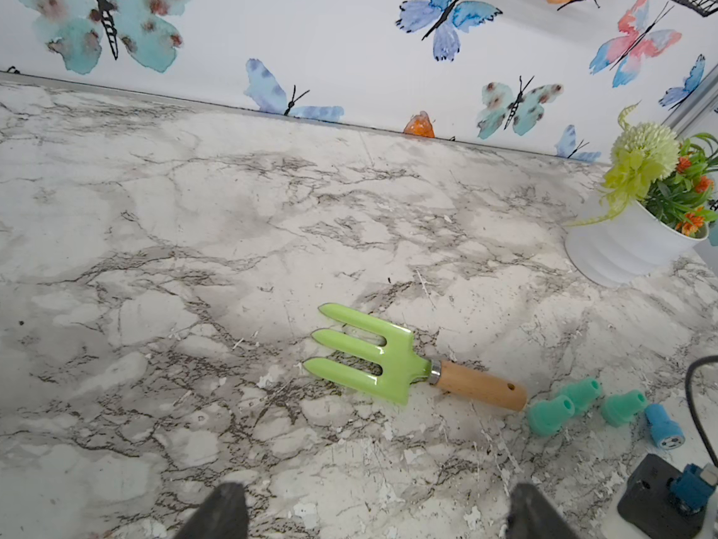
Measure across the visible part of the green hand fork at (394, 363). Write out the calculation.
True span ≈ 18.7 cm
Opposite edges: (312, 335), (523, 407)
Span in the image = √((523 − 312)² + (407 − 335)²) = 223 px
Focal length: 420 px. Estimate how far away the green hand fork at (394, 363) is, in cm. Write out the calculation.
Distance = focal length × true span ÷ span in the image = 420 × 18.7 ÷ 223 = 35.2 cm
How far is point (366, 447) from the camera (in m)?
0.316
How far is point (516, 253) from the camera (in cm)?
52.7
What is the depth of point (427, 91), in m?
0.591
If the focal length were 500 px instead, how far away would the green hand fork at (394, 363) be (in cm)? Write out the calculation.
Distance = focal length × true span ÷ span in the image = 500 × 18.7 ÷ 223 = 41.9 cm
